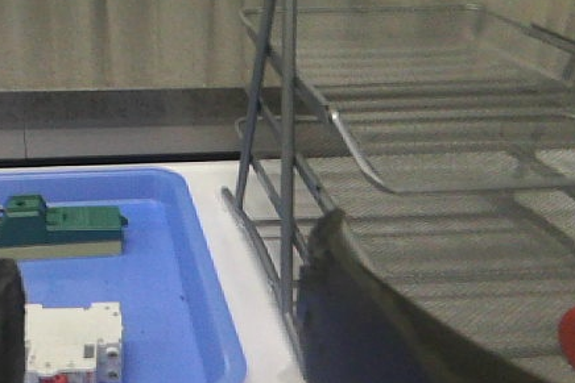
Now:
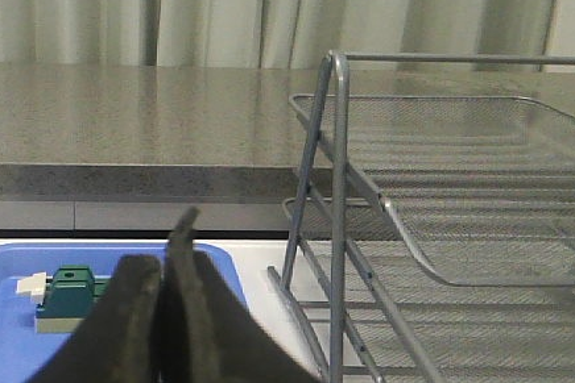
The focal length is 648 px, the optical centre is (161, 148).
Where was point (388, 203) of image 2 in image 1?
[335, 114]
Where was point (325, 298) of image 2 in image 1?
[277, 215]
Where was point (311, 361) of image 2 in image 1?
[263, 276]
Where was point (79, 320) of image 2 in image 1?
[34, 248]
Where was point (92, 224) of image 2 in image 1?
[44, 151]
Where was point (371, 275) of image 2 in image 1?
[318, 188]
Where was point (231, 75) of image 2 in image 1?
out of view
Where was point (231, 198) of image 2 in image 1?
[184, 119]
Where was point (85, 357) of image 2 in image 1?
on the gripper
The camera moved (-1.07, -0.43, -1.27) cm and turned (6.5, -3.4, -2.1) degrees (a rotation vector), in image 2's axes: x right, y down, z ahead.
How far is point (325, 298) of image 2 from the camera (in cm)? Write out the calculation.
Same point in image 1: (277, 215)
Lens distortion: small
With the camera's turn undone = (277, 215) rotated by (-6.5, 3.4, 2.1) degrees = (316, 297)
Parallax in x = 316 - 325 = -9 px, too small to triangulate
Estimated depth ~ 64.2 cm
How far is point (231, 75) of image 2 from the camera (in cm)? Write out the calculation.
Same point in image 1: out of view, so can't triangulate
Estimated depth ~ 117.6 cm
